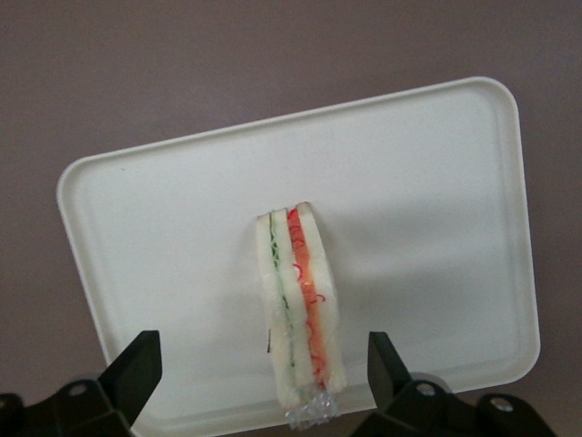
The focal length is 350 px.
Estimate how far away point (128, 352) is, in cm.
12.7
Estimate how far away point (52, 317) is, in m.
0.32
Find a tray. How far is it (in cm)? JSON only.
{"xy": [409, 177], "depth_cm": 29.4}
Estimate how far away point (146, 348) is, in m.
0.13
